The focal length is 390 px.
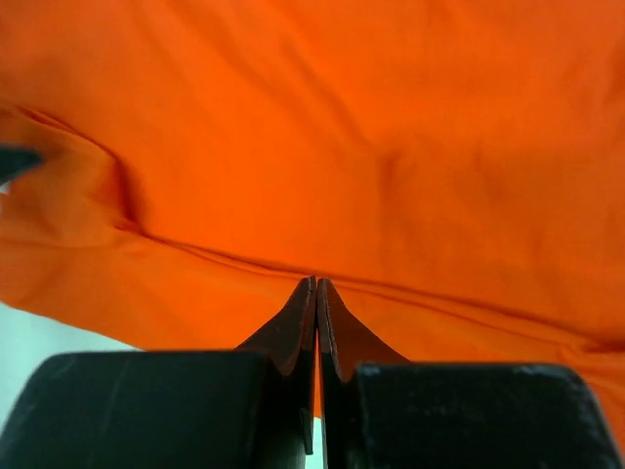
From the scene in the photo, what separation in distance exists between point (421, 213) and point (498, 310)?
0.255ft

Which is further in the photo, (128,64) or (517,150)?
(128,64)

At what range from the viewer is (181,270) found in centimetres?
32.5

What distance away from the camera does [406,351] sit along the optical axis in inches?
10.44

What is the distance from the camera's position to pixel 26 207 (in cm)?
36.6

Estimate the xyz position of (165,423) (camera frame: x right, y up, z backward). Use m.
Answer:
(-0.012, -0.015, -0.030)

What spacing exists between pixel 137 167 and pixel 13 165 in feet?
0.29

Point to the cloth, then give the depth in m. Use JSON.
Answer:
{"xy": [342, 127], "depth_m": 0.258}

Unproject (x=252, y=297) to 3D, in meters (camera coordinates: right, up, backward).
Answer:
(-0.054, -0.045, -0.305)

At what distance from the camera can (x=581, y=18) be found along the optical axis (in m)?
0.20

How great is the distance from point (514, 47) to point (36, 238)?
434mm

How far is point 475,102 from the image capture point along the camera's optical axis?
0.23 meters

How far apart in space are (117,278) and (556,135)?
1.196 feet

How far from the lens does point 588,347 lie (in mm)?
225

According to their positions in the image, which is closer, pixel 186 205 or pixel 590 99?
pixel 590 99

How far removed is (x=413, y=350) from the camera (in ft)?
0.86

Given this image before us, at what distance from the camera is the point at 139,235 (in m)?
0.34
